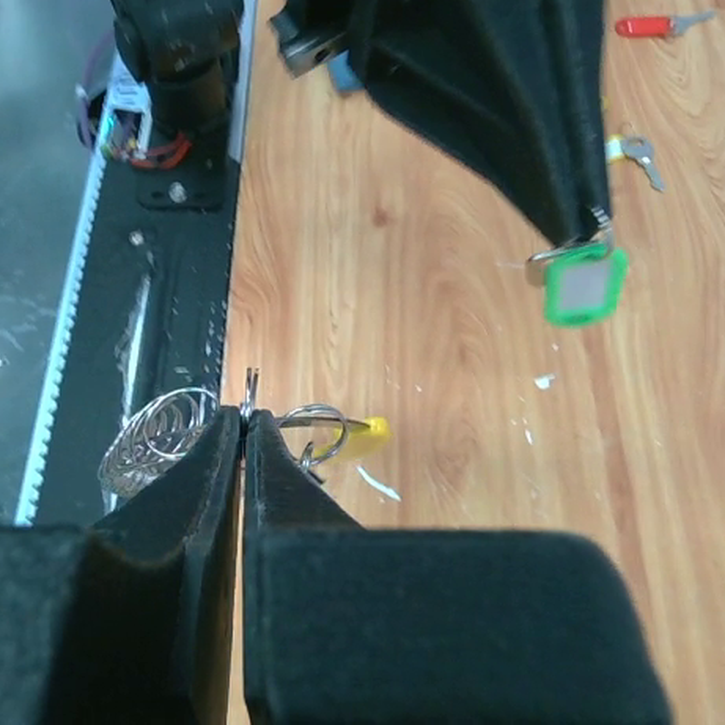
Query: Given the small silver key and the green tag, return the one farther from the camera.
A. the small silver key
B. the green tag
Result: A
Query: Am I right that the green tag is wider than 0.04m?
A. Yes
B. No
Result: B
